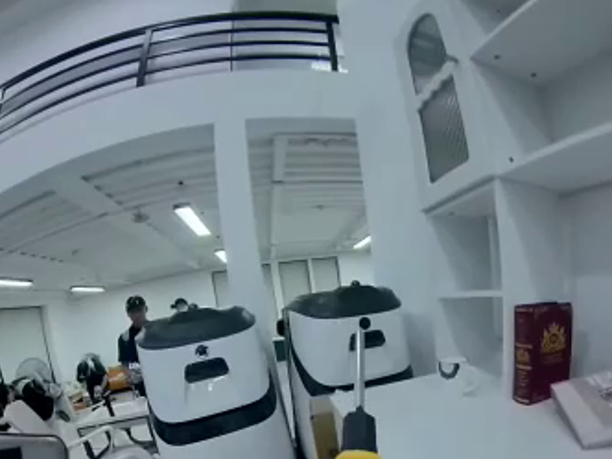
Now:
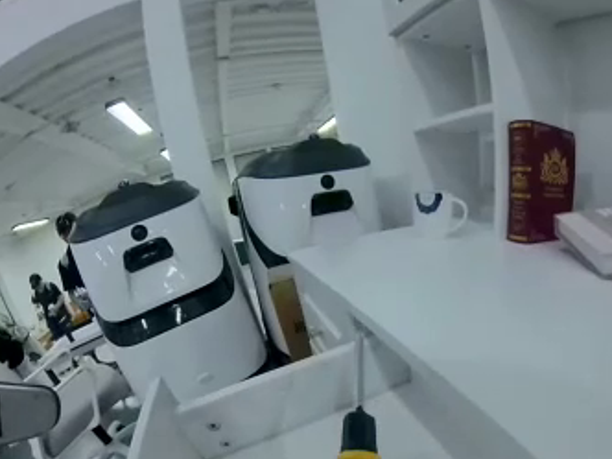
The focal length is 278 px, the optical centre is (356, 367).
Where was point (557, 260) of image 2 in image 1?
[551, 424]
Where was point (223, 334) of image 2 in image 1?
[261, 446]
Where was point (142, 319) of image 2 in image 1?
[192, 424]
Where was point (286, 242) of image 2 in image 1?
[326, 371]
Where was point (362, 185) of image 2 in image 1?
[393, 323]
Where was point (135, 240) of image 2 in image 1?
[197, 357]
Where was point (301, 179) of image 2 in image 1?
[342, 321]
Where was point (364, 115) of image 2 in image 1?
[396, 255]
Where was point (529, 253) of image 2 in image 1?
[529, 414]
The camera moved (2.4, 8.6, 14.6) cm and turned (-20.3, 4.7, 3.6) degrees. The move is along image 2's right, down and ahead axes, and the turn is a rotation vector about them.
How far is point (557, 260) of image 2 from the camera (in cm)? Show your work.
In image 1: (551, 424)
Lens distortion: too large to triangulate
Estimated depth ≈ 36.7 cm
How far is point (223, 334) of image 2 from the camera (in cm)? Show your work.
In image 1: (261, 446)
Lens distortion: too large to triangulate
Estimated depth ≈ 107.2 cm
